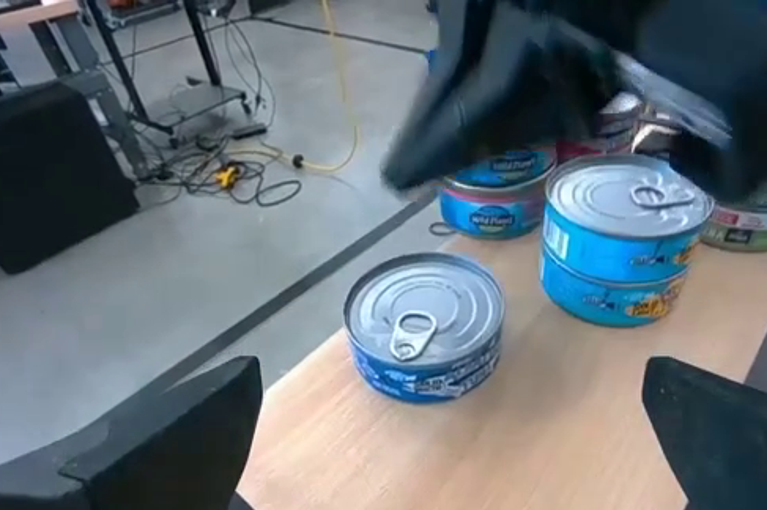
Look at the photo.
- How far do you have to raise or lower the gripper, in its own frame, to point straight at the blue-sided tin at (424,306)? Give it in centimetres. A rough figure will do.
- The gripper should go 5 centimetres down.
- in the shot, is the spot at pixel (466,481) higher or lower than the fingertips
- In the shot, the spot at pixel (466,481) appears lower than the fingertips.
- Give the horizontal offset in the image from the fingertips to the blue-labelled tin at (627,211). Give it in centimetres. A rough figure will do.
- 10 centimetres right, more or less.
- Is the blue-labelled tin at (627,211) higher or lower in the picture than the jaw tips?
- The blue-labelled tin at (627,211) is higher in the picture.
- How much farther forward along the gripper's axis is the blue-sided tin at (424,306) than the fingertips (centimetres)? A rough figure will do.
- 16 centimetres from the fingertips.
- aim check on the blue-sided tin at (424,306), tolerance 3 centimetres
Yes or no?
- No.
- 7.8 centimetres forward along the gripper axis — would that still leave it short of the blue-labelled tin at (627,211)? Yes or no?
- Yes.
